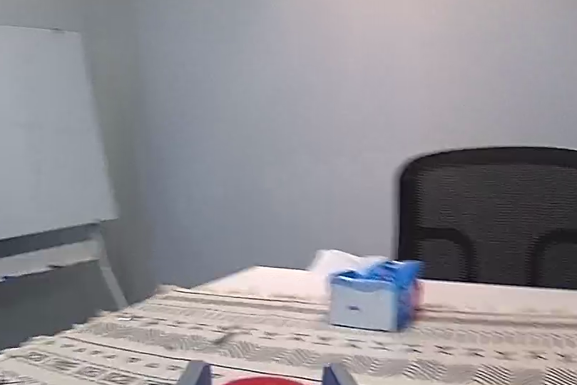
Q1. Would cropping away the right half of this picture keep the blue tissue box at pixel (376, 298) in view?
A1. no

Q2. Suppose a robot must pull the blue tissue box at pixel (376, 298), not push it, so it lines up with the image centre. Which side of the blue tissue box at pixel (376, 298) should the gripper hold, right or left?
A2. left

